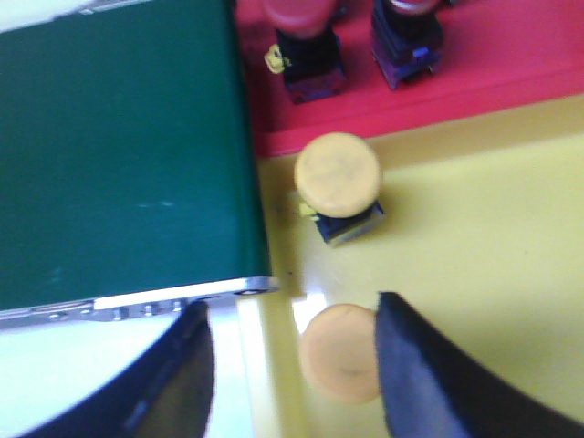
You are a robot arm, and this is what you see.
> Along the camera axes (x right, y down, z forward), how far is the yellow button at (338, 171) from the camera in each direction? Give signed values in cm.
(2.1, -1.6, 19.4)
